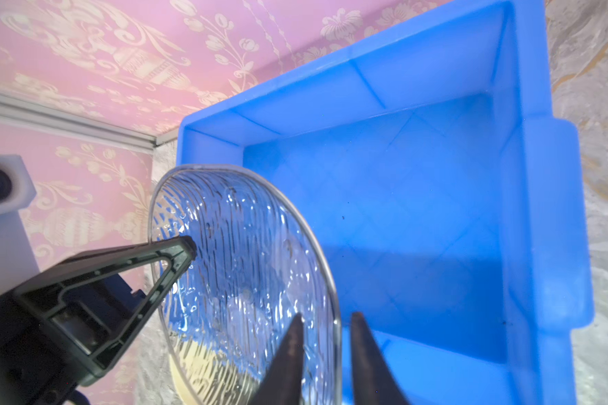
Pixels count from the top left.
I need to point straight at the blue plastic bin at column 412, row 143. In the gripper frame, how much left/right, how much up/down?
Right: 3.4 in; up: 1.1 in.
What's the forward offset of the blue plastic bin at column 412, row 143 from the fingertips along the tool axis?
Approx. 6.6 in.
